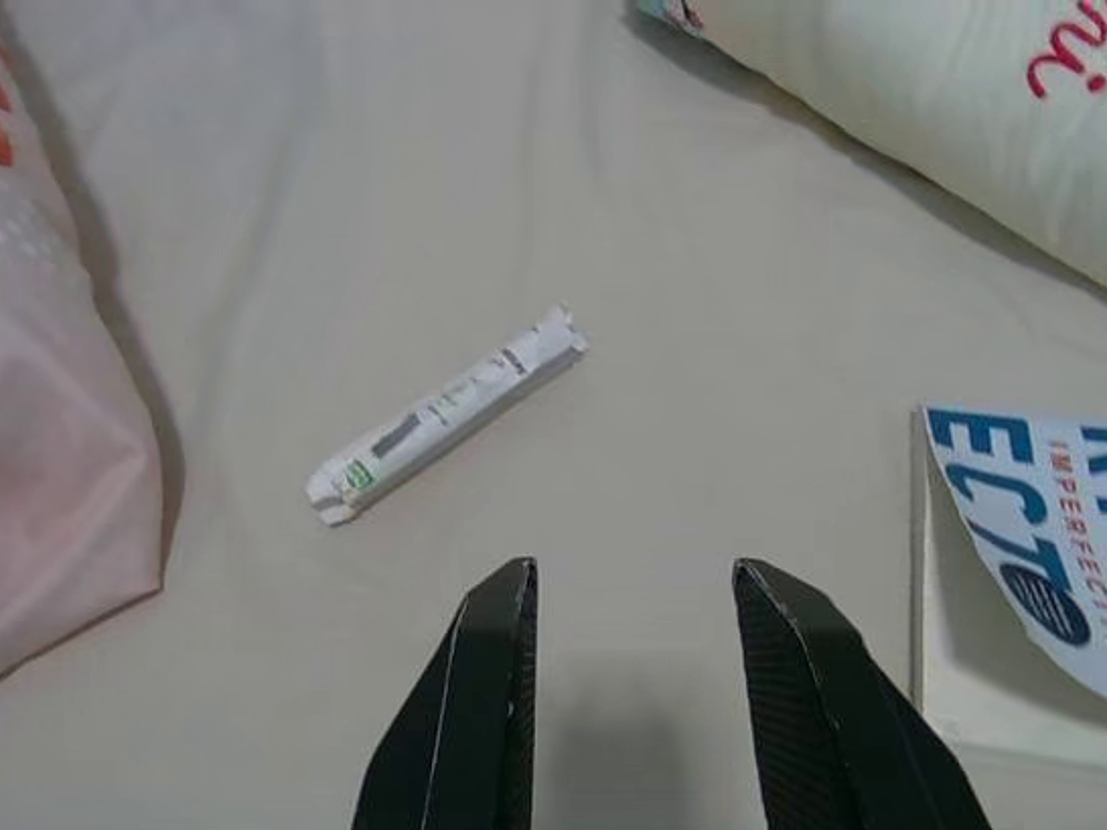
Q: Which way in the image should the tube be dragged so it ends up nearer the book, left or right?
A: right
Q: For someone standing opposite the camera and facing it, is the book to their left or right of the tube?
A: left
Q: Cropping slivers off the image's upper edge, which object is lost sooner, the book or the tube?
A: the tube
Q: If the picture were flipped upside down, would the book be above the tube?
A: yes
